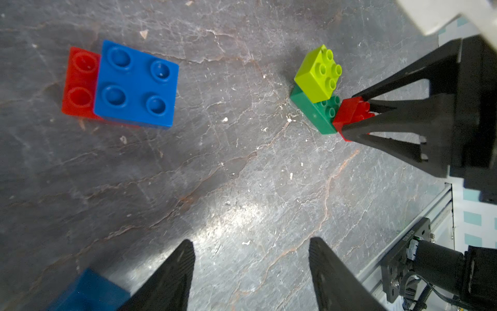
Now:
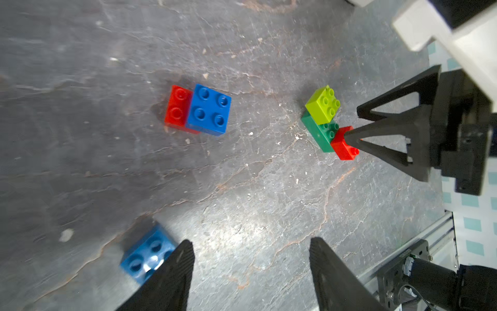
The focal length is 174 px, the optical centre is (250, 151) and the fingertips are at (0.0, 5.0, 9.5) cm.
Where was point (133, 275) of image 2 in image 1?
out of view
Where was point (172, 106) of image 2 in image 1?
[71, 85]
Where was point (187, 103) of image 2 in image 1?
[95, 78]
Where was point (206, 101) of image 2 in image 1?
[128, 72]
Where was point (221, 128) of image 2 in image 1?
[163, 118]
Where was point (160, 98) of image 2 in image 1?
[62, 73]
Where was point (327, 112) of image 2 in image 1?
[325, 85]
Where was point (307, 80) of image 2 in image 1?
[299, 41]
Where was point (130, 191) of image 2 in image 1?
[26, 230]
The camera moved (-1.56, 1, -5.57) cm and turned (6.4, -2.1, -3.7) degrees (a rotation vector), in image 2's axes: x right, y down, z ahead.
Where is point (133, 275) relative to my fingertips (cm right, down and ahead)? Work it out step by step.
In image 1: out of view, so can't triangulate
Depth by eye ≈ 12.7 cm
Right of the camera ≈ -8.5 cm
Down from the camera ≈ 8.5 cm
From the fingertips = (right, down, depth) - fingertips = (-8.5, 8.5, 12.7) - (0.0, 5.0, 9.5) = (-8.5, 3.5, 3.2) cm
Would the fingertips close on that exact spot? no
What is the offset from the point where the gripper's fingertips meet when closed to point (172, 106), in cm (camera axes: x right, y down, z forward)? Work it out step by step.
In image 1: (71, 85)
Lens distortion: small
With the camera's turn undone = (71, 85) rotated by (-6.4, 2.1, 3.7) degrees = (94, 98)
Shift in x = 94 - 172 = -78 px
Pixels from centre = 94 - 250 = -156 px
Depth = (focal length * move right - pixels from centre * move ahead) / shift = (174 * (-1.56) - (-156) * (-5.57)) / (-78) = (-271.44 - 868.92) / (-78) = -1140.36 / (-78) = 14.6 cm
Right of the camera ≈ -6.6 cm
Down from the camera ≈ -3.5 cm
From the fingertips = (right, down, depth) - fingertips = (-6.6, -3.5, 14.6) - (0.0, 5.0, 9.5) = (-6.6, -8.5, 5.1) cm
Would the fingertips close on that exact spot? no
